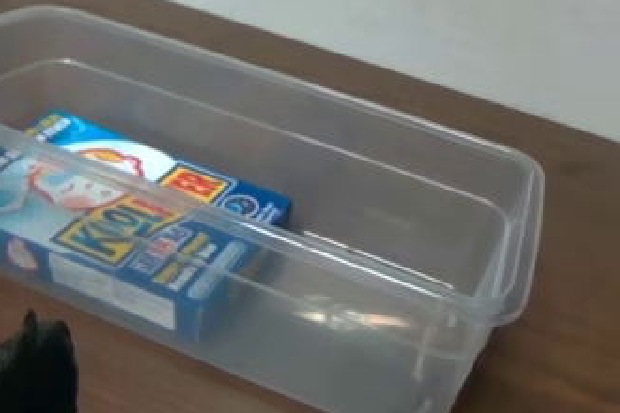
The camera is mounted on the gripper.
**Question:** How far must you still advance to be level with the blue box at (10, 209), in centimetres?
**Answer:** 18.4

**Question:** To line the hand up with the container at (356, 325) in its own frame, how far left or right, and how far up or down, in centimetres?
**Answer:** left 0.8, down 9.5

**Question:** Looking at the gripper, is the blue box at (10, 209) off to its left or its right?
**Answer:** left

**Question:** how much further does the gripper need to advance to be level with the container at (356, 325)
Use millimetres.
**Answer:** 122

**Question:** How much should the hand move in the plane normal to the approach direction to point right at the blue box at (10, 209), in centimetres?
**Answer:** left 17.9, down 7.7

